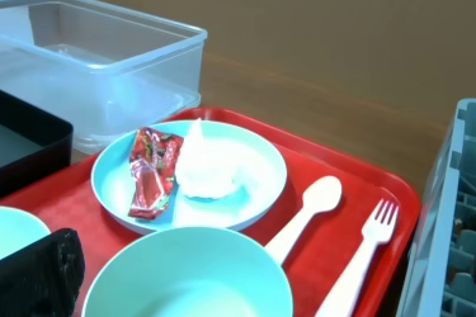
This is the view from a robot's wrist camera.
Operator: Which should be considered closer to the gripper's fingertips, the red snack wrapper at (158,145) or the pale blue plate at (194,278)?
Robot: The pale blue plate.
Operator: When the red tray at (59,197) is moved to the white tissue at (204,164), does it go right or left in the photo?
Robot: Right.
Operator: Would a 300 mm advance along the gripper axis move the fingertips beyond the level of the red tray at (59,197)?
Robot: Yes.
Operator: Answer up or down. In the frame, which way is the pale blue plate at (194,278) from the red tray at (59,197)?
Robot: Down.
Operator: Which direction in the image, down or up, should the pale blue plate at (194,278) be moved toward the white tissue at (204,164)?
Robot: Up.
